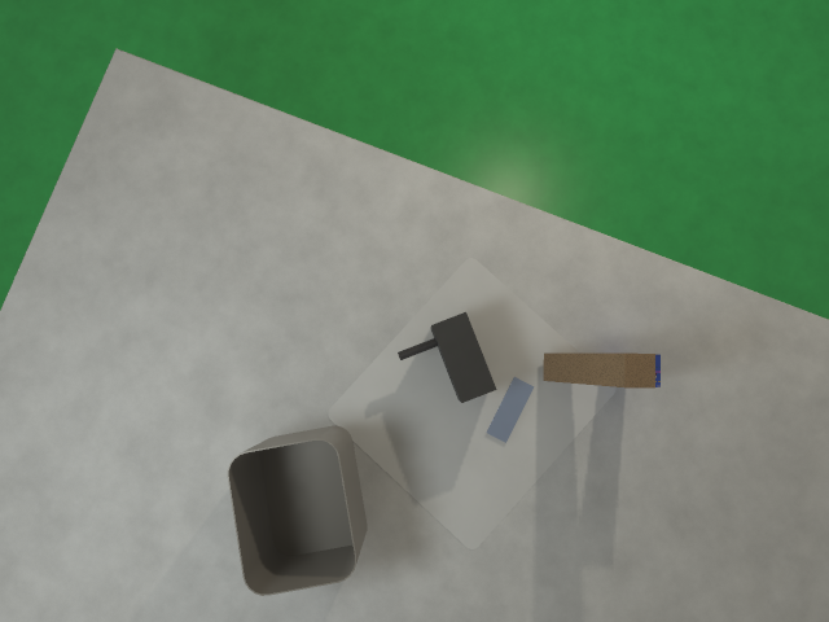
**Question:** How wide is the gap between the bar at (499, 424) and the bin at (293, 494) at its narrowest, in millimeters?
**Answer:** 201

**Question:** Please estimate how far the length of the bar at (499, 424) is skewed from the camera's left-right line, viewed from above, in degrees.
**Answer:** 63

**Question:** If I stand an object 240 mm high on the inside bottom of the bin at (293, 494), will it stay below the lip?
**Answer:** No.

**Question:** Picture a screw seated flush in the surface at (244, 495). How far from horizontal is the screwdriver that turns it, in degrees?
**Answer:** 0

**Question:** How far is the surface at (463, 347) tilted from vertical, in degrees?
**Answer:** 90

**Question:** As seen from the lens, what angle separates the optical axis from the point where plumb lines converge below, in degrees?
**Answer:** 4

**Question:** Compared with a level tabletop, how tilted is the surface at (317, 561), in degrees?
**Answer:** 90

